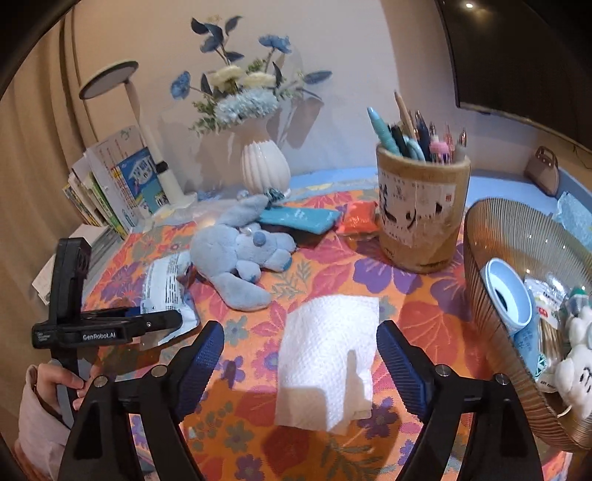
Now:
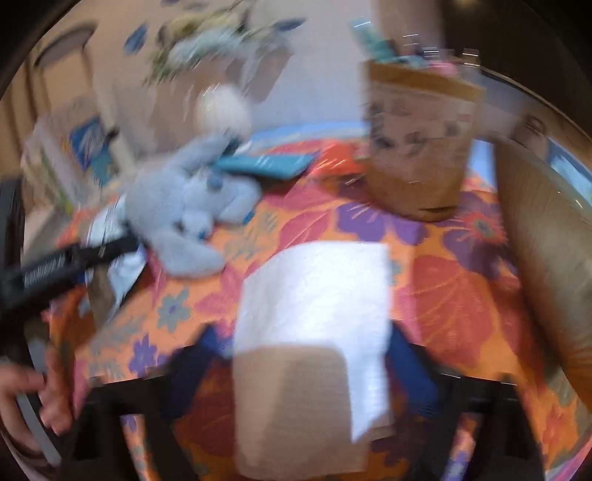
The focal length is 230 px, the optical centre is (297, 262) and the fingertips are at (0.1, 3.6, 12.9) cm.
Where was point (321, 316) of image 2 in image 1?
[334, 342]
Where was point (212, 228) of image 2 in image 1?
[260, 274]
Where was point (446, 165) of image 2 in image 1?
[436, 233]
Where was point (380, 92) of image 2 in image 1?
[384, 178]
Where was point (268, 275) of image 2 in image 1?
[303, 313]
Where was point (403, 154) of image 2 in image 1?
[400, 226]
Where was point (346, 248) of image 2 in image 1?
[353, 299]
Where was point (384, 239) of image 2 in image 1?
[386, 289]
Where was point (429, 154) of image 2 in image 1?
[420, 227]
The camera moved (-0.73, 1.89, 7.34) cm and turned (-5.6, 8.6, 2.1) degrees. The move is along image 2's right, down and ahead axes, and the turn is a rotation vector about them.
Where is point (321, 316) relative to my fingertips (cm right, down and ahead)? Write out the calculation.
Match in image 1: (334, 342)
Lens distortion: too large to triangulate
Depth: about 9.5 cm
Right of the camera = (x - centre x) * depth / focal length = (321 - 297) * 9.5 / 230 = 1.0 cm
Down from the camera = (y - centre y) * depth / focal length = (316 - 262) * 9.5 / 230 = 2.2 cm
Offset = (right, down, depth) - fingertips = (1.0, 2.2, 9.5) - (0.1, 3.6, 12.9) = (0.9, -1.4, -3.4) cm
Between the fingers? no
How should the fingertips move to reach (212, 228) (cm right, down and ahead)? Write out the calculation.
Match in image 1: (260, 274)
Lens distortion: too large to triangulate
Depth: about 18.7 cm
Right of the camera: about -7.3 cm
Down from the camera: about -3.0 cm
Offset = (right, down, depth) - fingertips = (-7.3, -3.0, 18.7) - (0.1, 3.6, 12.9) = (-7.4, -6.6, 5.8) cm
Between the fingers? no
